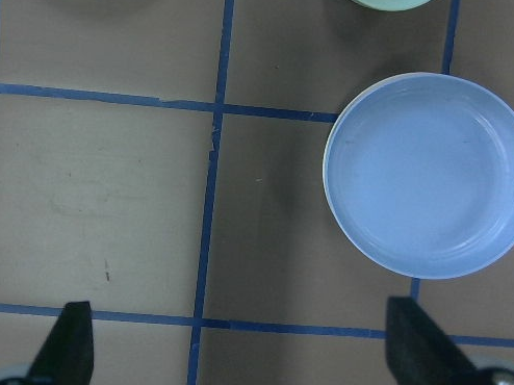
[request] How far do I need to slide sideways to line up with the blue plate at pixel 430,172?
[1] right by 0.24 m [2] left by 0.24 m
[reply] 1
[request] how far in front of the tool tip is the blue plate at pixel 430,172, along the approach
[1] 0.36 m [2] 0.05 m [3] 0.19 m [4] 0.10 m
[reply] 1
